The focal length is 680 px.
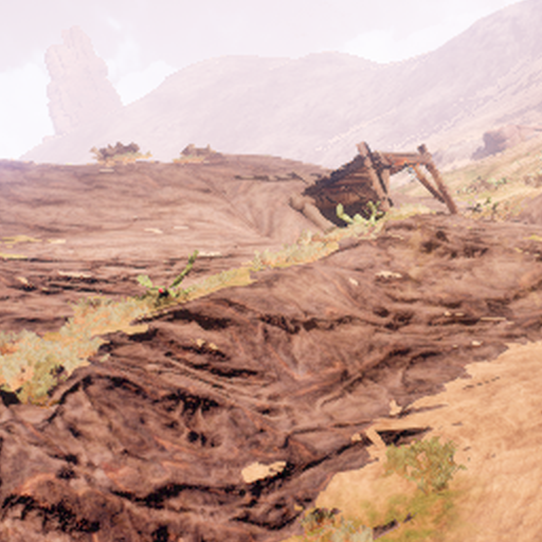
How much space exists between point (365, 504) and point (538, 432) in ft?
4.63

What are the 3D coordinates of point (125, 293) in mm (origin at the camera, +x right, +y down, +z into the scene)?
(-1961, 204, 10161)

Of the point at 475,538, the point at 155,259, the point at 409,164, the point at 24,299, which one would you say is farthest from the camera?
the point at 409,164

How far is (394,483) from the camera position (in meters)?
5.20

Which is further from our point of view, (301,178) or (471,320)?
(301,178)

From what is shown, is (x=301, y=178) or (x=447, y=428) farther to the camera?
(x=301, y=178)

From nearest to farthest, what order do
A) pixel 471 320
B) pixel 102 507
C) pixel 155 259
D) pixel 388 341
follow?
1. pixel 102 507
2. pixel 388 341
3. pixel 471 320
4. pixel 155 259

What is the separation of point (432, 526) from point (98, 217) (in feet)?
39.1

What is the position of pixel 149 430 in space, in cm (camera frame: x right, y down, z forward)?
(-89, 115, 582)

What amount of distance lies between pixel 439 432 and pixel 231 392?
1.92 meters

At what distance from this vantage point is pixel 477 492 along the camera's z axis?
478 cm

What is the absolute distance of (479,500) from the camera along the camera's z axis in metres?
4.71

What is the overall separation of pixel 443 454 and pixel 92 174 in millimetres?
13951

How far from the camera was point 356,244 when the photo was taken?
999 centimetres

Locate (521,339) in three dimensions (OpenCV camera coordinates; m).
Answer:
(2.84, 0.74, 7.65)

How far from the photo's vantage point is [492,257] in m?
9.98

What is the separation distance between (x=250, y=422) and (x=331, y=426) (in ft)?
2.23

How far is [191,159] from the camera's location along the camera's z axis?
22.2 m

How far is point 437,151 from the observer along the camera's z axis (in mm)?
76033

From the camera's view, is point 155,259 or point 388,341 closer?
point 388,341

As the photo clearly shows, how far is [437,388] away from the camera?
260 inches

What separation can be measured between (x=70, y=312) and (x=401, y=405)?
474cm

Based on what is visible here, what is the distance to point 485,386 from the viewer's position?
6.44 metres
